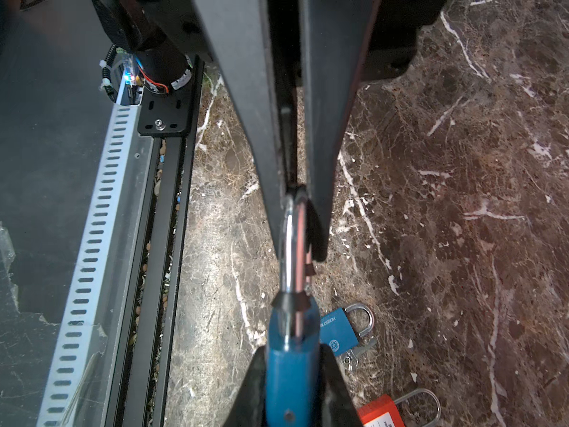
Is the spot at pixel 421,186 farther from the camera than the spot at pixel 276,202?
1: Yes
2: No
1
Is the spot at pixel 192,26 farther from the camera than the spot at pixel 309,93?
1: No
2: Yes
2
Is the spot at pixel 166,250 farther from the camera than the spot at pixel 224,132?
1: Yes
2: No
2
